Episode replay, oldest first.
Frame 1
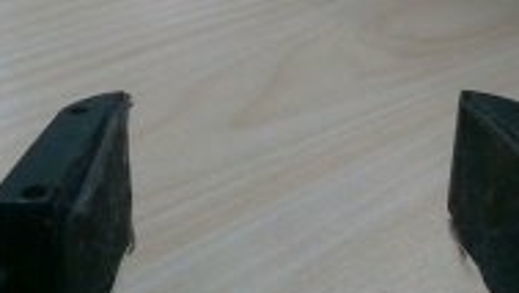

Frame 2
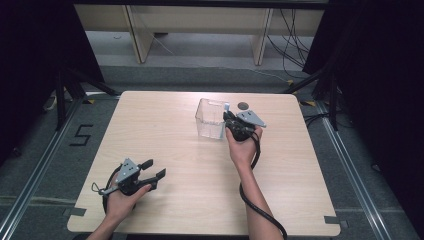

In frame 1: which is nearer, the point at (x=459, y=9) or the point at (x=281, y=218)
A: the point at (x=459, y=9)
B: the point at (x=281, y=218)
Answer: B
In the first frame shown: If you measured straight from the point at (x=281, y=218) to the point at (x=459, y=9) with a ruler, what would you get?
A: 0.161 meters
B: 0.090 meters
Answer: A
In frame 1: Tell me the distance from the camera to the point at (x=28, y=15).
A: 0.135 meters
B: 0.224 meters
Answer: B
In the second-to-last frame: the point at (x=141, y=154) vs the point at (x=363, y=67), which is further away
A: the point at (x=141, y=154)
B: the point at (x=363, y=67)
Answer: B
